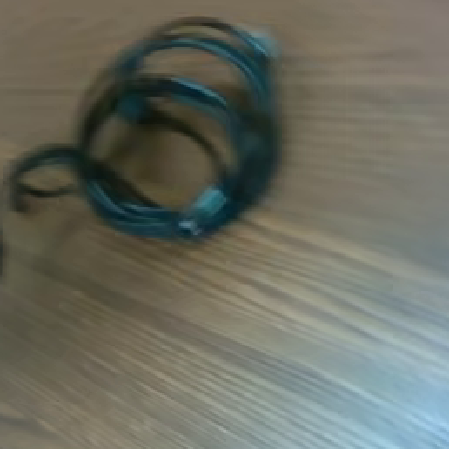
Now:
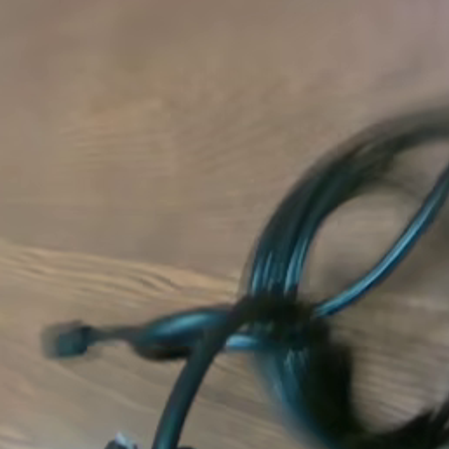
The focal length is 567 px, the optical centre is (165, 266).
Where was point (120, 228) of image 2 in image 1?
out of view
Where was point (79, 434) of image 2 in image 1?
out of view
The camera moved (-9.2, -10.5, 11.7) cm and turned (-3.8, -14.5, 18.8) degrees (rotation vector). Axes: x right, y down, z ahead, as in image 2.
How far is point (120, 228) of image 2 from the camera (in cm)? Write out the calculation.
In image 1: out of view, so can't triangulate
Estimated depth: about 42.9 cm
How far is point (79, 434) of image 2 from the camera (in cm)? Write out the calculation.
In image 1: out of view, so can't triangulate
Estimated depth: about 43.4 cm
